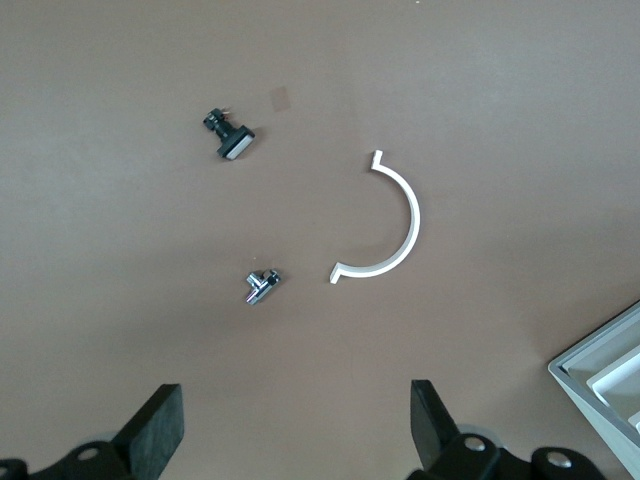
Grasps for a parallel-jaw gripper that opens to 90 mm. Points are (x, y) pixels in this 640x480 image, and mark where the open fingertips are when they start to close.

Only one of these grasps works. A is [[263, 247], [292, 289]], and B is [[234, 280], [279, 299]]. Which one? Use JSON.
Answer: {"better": "B", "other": "slips"}

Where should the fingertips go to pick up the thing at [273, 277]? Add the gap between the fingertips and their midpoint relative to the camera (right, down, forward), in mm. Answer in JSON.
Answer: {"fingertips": [[245, 268], [271, 295]], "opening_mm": 56, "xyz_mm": [-94, 55, 567]}

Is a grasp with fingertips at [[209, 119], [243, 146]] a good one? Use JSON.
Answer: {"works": false, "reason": "too_narrow"}

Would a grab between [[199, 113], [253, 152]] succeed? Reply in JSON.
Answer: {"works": true}

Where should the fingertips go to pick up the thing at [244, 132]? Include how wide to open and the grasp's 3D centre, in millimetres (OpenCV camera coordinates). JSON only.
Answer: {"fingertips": [[212, 153], [252, 121]], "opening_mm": 70, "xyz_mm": [-123, -145, 524]}

